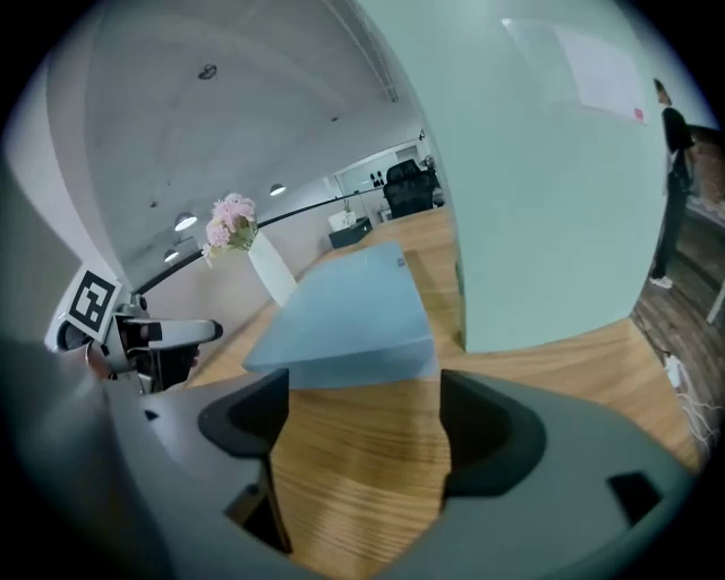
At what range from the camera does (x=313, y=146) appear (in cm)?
446.1

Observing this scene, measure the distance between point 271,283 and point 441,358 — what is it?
37.4 cm

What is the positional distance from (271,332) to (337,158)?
616.1cm

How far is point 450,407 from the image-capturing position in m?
0.066

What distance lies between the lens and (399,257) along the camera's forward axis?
11.77 inches

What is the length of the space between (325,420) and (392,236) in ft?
2.129

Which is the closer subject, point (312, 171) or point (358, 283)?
point (358, 283)

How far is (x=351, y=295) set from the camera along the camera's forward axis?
248 mm

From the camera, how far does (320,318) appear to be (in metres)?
0.223

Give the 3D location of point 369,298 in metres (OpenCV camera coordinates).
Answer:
(0.010, 0.016, 0.222)

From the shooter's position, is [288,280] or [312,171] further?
[312,171]

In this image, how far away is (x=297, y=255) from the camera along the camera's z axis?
728 mm

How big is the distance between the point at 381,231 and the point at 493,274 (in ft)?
2.499

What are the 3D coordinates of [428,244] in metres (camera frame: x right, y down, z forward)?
(0.193, -0.121, 0.468)

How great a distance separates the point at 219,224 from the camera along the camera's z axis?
10.51 inches

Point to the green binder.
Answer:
(545, 182)

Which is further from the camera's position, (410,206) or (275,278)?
(410,206)

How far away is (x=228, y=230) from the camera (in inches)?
10.98
